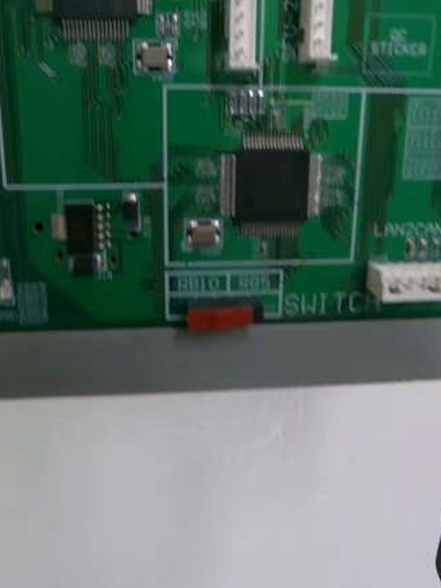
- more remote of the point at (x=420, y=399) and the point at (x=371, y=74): The point at (x=420, y=399).
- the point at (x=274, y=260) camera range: 2.9 inches.
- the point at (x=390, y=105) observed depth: 2.7 inches.
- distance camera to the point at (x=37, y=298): 2.8 inches.
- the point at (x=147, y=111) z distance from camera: 2.6 inches.
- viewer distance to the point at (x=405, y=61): 2.6 inches.
